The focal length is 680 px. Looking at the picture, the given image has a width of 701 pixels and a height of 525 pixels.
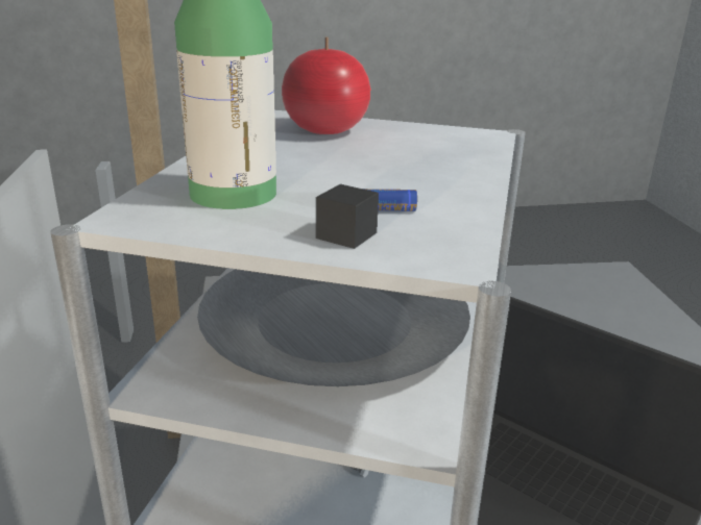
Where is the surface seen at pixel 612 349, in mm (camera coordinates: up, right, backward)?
(-119, 359, -919)

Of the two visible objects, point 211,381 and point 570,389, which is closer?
point 211,381

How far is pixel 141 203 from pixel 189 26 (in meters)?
0.119

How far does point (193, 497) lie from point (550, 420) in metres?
0.622

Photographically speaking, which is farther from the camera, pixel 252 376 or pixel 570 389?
pixel 570 389

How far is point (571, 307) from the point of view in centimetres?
140.7

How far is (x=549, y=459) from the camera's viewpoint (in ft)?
3.213

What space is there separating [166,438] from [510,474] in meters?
1.447

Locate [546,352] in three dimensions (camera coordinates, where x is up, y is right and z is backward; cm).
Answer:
(-13.2, 28.7, -98.7)

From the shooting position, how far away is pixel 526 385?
3.354ft

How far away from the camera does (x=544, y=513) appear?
89.1cm

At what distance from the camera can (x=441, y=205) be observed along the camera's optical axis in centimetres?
45.5

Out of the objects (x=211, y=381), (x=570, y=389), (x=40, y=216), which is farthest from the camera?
(x=40, y=216)

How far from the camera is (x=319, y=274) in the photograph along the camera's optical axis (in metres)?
0.374

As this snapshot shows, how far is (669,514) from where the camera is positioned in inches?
35.15

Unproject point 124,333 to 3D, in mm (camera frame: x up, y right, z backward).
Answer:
(-272, -859, -2586)

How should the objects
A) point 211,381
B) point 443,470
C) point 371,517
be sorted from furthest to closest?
point 371,517, point 211,381, point 443,470

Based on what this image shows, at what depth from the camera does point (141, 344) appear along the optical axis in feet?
8.523

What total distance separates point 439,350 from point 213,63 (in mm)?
258

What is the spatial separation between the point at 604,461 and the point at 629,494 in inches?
2.31

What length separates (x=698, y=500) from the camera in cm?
89.5

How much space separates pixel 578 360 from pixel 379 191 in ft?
2.069

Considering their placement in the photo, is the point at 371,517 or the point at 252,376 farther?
the point at 371,517
